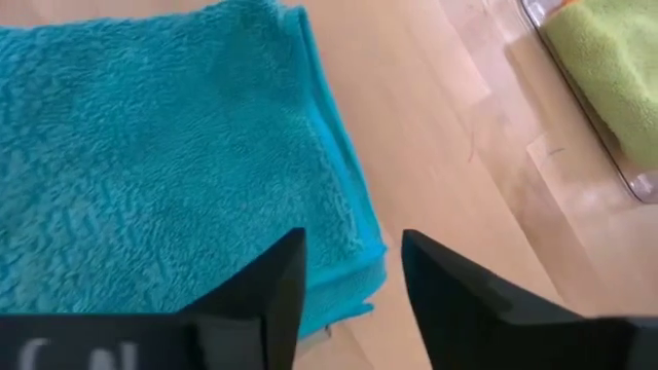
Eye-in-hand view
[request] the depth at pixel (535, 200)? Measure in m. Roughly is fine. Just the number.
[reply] 0.24
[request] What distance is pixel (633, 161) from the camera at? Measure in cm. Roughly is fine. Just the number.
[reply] 28
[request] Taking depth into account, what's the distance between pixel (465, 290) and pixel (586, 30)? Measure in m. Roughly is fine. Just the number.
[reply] 0.30
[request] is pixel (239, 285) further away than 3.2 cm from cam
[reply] Yep.
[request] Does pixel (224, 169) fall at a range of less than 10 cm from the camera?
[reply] Nope.
